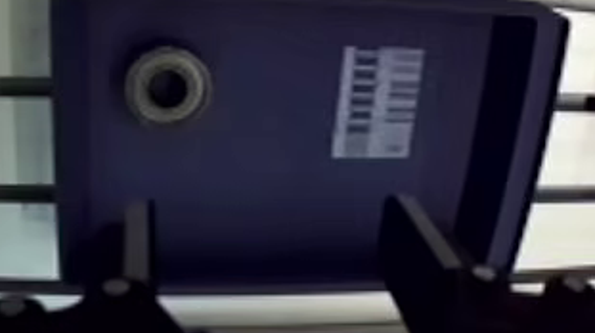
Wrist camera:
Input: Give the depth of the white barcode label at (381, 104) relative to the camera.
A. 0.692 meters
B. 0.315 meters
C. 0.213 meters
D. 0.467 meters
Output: B. 0.315 meters
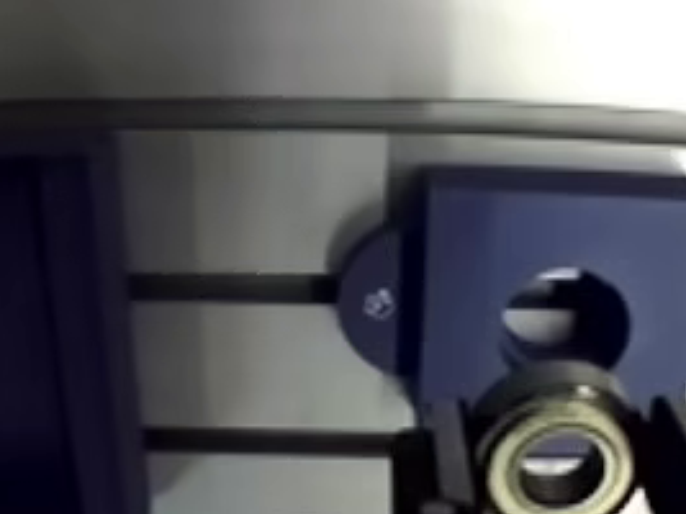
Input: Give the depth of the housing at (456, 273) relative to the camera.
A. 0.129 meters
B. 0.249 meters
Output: B. 0.249 meters
